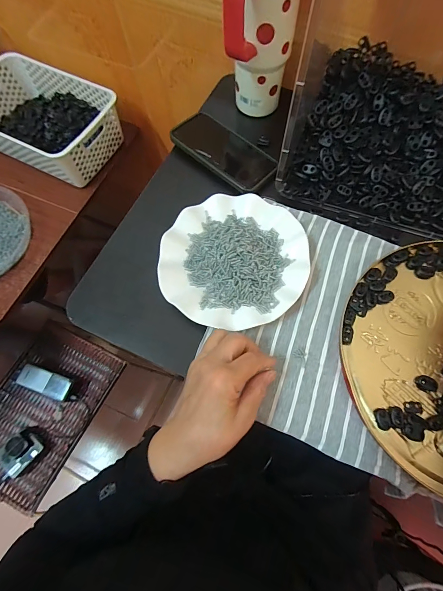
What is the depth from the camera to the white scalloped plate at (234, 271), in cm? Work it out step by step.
Edges: (157, 266), (311, 266)
Real span parallel to the image plane: about 19.7 cm
Span in pixels = 311 - 157 = 154 px
Focal length: about 300 px
Depth = focal length * real span / span in pixels = 300 * 19.7 / 154 = 38.4 cm
